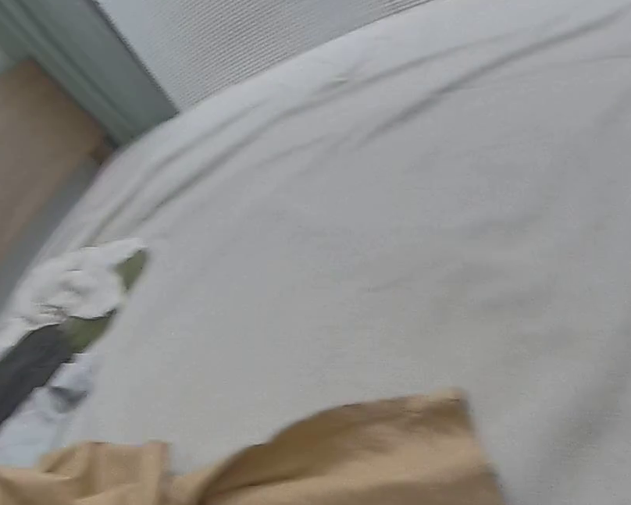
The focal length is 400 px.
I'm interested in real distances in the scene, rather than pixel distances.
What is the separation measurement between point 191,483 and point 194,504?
13 mm

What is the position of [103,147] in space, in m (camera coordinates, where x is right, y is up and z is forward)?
(-0.757, 0.398, 1.388)

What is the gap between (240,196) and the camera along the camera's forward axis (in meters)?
0.563

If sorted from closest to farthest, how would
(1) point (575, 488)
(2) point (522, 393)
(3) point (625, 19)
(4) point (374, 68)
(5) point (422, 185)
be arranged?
(1) point (575, 488)
(2) point (522, 393)
(5) point (422, 185)
(3) point (625, 19)
(4) point (374, 68)

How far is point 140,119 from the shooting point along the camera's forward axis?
4.390ft

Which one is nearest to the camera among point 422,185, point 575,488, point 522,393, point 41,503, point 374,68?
point 575,488

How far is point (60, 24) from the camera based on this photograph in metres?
1.081

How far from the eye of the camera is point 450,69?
54.4 cm

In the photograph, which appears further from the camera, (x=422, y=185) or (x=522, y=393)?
(x=422, y=185)

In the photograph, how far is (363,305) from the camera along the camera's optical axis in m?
0.310

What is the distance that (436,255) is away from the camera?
309 mm

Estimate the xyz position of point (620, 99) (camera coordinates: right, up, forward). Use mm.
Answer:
(299, 168, 342)

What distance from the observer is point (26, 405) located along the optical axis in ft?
1.454

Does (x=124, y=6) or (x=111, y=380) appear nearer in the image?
(x=111, y=380)

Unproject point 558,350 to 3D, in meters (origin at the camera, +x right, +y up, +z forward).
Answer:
(0.140, -0.052, 0.205)

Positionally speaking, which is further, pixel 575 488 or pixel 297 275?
pixel 297 275

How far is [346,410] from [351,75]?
2.116 feet

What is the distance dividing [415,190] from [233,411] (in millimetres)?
258

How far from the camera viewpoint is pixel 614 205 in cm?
25.7

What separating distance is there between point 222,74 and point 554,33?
1055 millimetres

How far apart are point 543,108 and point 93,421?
1.924 ft

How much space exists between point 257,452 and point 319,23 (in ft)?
4.091

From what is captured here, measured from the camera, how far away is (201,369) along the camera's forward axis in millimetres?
357
